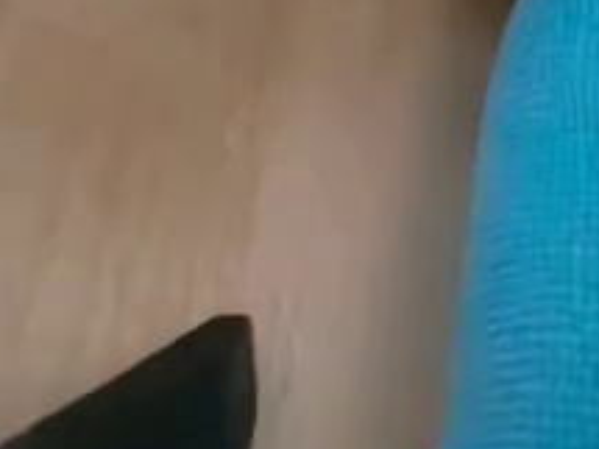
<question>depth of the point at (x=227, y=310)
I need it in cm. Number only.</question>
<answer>11.6</answer>
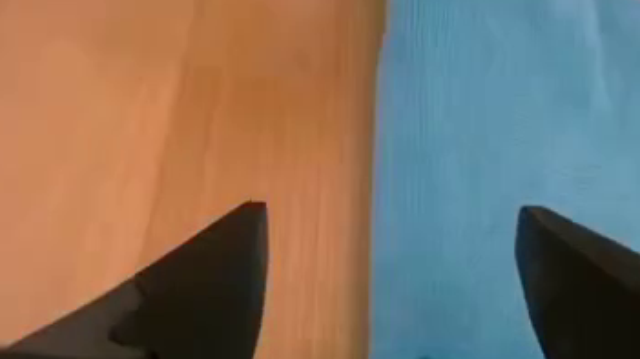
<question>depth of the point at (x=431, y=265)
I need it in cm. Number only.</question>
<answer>15.3</answer>
